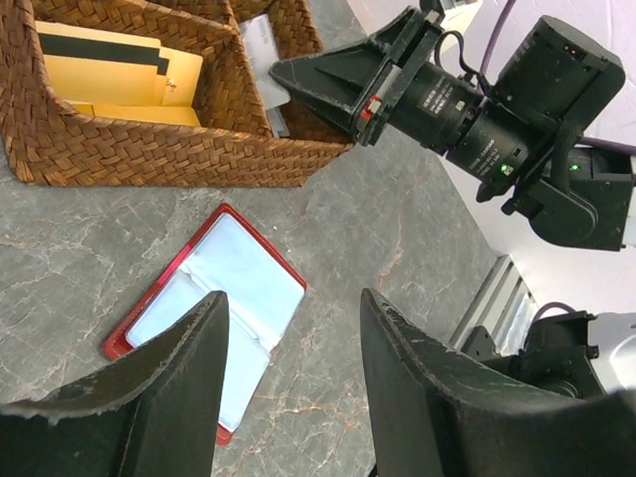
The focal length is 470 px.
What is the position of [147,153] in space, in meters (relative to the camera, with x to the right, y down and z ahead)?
(-0.107, -0.054, 0.288)

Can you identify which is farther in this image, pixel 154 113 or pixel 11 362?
pixel 154 113

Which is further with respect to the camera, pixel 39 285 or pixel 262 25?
pixel 262 25

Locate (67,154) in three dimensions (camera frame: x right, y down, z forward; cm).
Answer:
(-14.5, -4.9, 26.1)

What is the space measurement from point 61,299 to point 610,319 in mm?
448

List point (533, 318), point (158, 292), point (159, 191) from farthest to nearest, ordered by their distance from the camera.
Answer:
point (533, 318), point (159, 191), point (158, 292)

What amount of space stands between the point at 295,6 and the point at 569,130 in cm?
27.8

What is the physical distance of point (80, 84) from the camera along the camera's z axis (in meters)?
0.305

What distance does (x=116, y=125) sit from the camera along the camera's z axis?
0.815 ft

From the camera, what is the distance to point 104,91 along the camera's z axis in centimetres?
31.8

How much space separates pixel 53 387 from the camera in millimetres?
249

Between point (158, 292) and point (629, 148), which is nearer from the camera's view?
point (158, 292)

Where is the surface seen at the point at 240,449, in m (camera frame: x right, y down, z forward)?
(-0.054, 0.145, 0.314)

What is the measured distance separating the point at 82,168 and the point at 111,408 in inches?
10.08

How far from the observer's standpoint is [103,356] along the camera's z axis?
273mm

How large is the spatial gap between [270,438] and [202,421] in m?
0.253

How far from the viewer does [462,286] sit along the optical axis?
620 mm

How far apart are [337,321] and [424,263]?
191 mm

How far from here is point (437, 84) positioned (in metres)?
0.334

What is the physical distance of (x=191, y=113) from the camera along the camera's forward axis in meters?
0.377

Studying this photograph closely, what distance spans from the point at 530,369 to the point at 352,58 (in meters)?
0.324

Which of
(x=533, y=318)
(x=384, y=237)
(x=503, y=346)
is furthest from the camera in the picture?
(x=533, y=318)

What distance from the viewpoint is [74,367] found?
0.260 meters
